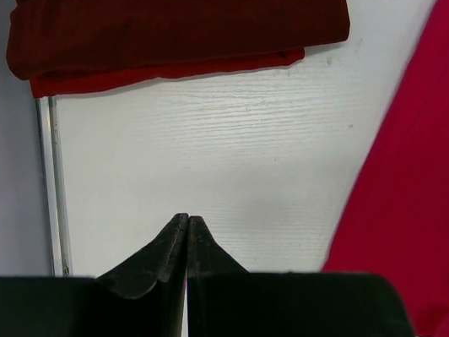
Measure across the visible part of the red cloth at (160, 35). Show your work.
True size ≈ 28.3 cm
Endpoints: (9, 35), (347, 35)
Size in pixels = 347 - 9 = 338 px
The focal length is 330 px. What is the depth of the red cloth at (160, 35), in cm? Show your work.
Distance = focal length * true size / size in pixels = 330 * 28.3 / 338 = 27.6 cm
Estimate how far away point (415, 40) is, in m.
0.289
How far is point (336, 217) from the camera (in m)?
0.316
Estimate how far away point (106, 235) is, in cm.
35.7
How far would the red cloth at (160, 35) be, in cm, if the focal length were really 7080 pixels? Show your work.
Distance = focal length * true size / size in pixels = 7080 * 28.3 / 338 = 592.8 cm
